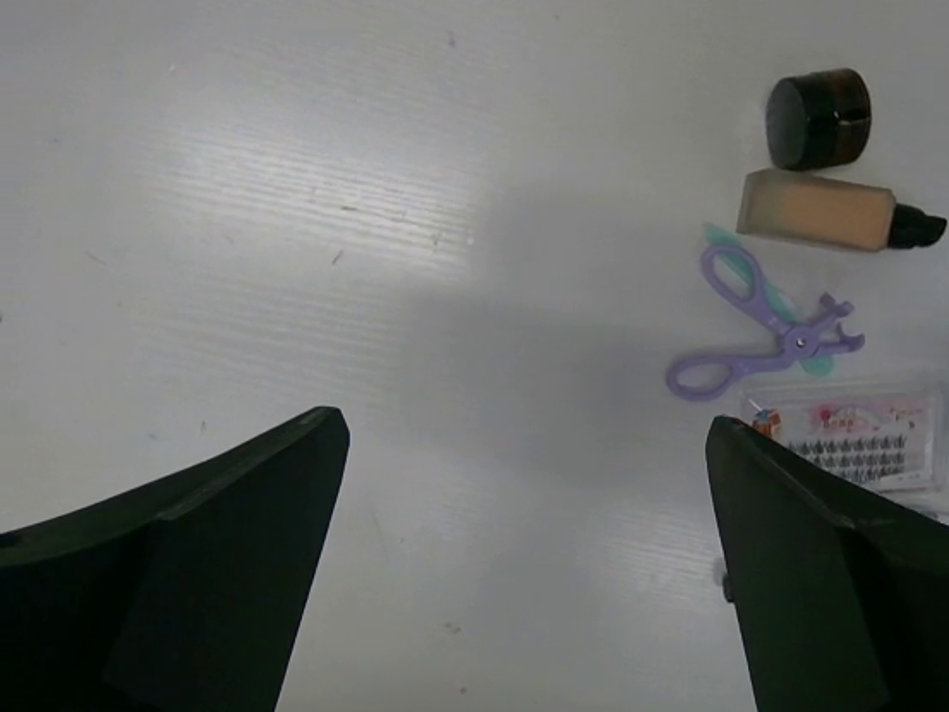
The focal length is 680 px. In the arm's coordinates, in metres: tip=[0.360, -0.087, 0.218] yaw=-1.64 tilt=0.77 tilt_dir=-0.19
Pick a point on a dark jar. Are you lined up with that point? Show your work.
Dark jar: pixel (817, 117)
Where the gripper would land if lowered straight down: (492, 334)
Gap right in the picture: about 0.145 m
Gap up in the picture: about 0.104 m
Picture right, in the arm's axes = (cos(yaw), sin(yaw)) = (cos(-1.64), sin(-1.64)) = (-0.069, -0.998)
Picture up, in the arm's axes = (-sin(yaw), cos(yaw)) = (0.998, -0.069)
Move = gap right * picture right + gap up * picture up = 0.145 * (-0.069, -0.998) + 0.104 * (0.998, -0.069) = (0.094, -0.152) m
Goal = tip + move = (0.360, -0.087) + (0.094, -0.152) = (0.454, -0.239) m
Length of the move = sqrt(0.094^2 + (-0.152)^2) = 0.179 m
Lined up (within 0.02 m)? 0.179 >= 0.02, so no
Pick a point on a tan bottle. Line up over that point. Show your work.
Tan bottle: pixel (833, 213)
Where the gripper would land if lowered straight down: (492, 334)
Gap right in the picture: about 0.163 m
Gap up in the picture: about 0.062 m
Picture right, in the arm's axes = (cos(yaw), sin(yaw)) = (cos(-1.64), sin(-1.64)) = (-0.069, -0.998)
Picture up, in the arm's axes = (-sin(yaw), cos(yaw)) = (0.998, -0.069)
Move = gap right * picture right + gap up * picture up = 0.163 * (-0.069, -0.998) + 0.062 * (0.998, -0.069) = (0.051, -0.167) m
Goal = tip + move = (0.360, -0.087) + (0.051, -0.167) = (0.411, -0.254) m
Length of the move = sqrt(0.051^2 + (-0.167)^2) = 0.175 m
Lined up before the move (within 0.02 m)? 0.175 >= 0.02, so no
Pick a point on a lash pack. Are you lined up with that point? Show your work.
Lash pack: pixel (853, 431)
Where the gripper would land if lowered straight down: (492, 334)
Gap right in the picture: about 0.202 m
Gap up in the picture: about -0.054 m
Picture right, in the arm's axes = (cos(yaw), sin(yaw)) = (cos(-1.64), sin(-1.64)) = (-0.069, -0.998)
Picture up, in the arm's axes = (-sin(yaw), cos(yaw)) = (0.998, -0.069)
Move = gap right * picture right + gap up * picture up = 0.202 * (-0.069, -0.998) + (-0.054) * (0.998, -0.069) = (-0.068, -0.198) m
Goal = tip + move = (0.360, -0.087) + (-0.068, -0.198) = (0.292, -0.285) m
Length of the move = sqrt((-0.068)^2 + (-0.198)^2) = 0.209 m
Lined up (within 0.02 m)? 0.209 >= 0.02, so no
